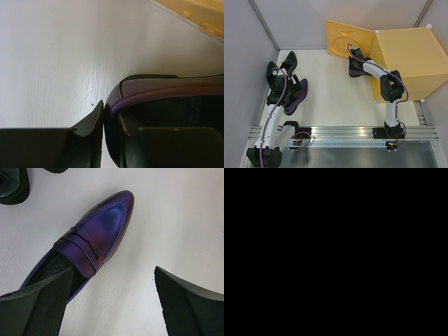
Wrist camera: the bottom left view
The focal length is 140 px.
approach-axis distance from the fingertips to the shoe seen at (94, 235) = 9.7 cm.
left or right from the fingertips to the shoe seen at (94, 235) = Left.
